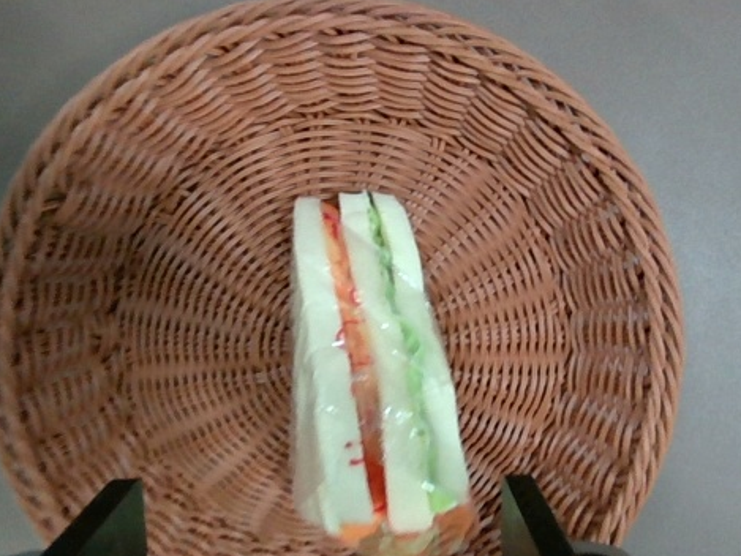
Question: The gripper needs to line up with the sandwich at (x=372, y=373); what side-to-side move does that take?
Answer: Right 0.3 centimetres.

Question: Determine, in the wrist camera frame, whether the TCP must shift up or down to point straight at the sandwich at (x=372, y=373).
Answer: Up.

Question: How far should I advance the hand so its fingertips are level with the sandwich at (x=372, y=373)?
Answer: 4.5 centimetres.

